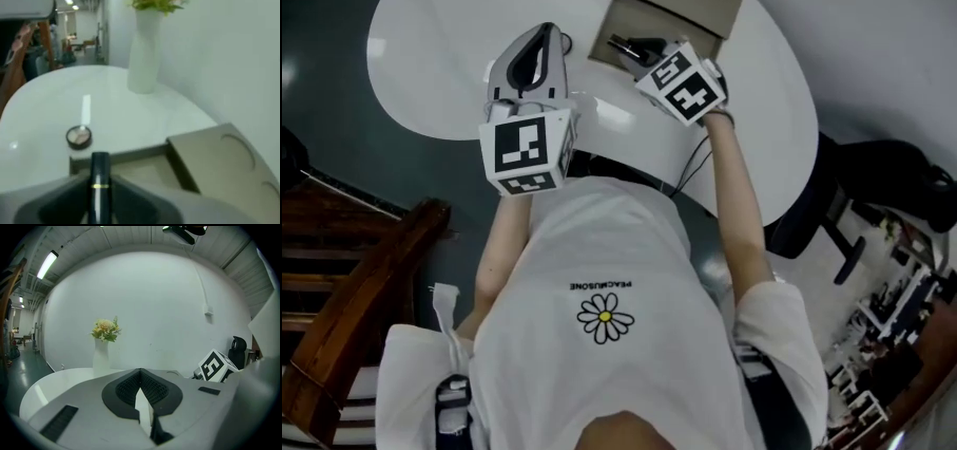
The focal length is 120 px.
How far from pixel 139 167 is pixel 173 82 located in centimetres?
47.2

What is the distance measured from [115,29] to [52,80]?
1754 millimetres

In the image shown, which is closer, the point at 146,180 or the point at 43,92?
the point at 146,180

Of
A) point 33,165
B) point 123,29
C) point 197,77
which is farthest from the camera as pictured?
point 123,29

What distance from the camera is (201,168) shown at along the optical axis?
16.3cm

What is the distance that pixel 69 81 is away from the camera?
396 millimetres

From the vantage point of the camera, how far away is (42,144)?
0.173 meters

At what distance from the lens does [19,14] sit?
0.053m

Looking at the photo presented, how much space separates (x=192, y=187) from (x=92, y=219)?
0.418ft

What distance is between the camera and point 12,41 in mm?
72

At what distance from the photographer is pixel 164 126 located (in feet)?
0.955

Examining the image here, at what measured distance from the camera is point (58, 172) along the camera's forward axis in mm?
146

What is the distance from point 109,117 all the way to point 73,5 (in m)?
5.368

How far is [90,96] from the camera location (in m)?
0.336

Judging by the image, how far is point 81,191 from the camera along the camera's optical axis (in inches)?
3.33

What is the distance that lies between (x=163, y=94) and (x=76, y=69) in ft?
1.319

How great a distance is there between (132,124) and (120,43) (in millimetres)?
1553

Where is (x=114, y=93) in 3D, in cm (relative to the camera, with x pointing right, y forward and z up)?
(-7.7, 37.2, 5.9)

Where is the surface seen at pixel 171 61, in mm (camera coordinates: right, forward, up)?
(154, 580, 234)

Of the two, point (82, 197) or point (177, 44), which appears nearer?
point (82, 197)

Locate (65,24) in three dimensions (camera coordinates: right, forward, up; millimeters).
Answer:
(-2571, 3521, 3437)

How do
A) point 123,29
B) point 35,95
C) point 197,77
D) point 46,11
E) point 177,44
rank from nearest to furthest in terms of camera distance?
point 46,11 < point 35,95 < point 197,77 < point 177,44 < point 123,29
